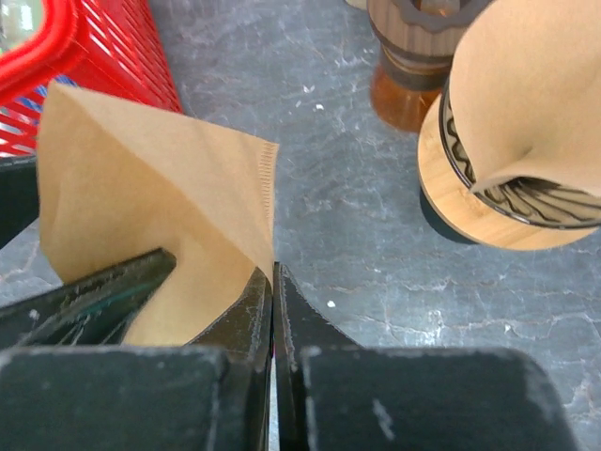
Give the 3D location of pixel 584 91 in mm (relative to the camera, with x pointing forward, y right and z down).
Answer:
(214, 145, -69)

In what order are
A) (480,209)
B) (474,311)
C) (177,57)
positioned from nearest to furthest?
(480,209), (474,311), (177,57)

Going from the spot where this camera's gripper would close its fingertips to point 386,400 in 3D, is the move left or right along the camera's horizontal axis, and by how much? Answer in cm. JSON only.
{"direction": "right", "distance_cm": 1.7}

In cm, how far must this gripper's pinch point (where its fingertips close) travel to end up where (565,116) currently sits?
18.6

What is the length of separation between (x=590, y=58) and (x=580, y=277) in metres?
0.226

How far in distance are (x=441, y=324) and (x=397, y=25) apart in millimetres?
256

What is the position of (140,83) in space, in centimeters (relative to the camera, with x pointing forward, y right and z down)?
(32.1, -13.0, -11.6)

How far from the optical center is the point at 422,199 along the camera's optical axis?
1.270ft

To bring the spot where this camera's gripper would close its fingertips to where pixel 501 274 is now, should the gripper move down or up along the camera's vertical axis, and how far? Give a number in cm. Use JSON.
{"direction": "down", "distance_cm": 2.7}

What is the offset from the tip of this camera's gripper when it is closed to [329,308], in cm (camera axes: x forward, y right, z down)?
(24.9, 3.8, 6.3)

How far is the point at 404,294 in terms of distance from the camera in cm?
38.7

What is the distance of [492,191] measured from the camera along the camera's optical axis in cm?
20.0

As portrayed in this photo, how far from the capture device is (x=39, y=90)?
258mm

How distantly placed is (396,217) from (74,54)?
296mm

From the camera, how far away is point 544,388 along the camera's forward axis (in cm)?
3.3

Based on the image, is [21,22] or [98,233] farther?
[21,22]

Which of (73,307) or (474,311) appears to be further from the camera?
(474,311)

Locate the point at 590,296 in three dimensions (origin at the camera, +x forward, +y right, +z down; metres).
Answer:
(0.360, 0.249, 0.061)

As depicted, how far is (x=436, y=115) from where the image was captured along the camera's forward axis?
25.9 centimetres

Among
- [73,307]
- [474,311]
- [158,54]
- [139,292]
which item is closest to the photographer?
[73,307]

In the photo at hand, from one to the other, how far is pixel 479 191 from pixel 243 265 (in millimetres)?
120

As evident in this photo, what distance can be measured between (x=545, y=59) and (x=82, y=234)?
0.223 m

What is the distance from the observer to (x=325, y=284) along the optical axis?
0.402 metres

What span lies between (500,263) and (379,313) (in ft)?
0.387

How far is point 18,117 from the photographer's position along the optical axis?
276mm

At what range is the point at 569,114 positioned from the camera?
0.221 meters

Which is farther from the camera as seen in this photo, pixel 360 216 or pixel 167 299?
pixel 360 216
